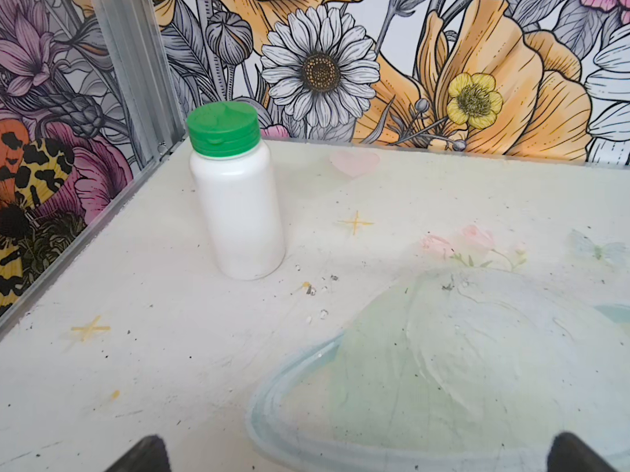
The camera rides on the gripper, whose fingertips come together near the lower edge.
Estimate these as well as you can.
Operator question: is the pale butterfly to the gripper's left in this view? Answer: No
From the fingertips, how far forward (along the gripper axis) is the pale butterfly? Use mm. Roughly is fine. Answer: 206 mm
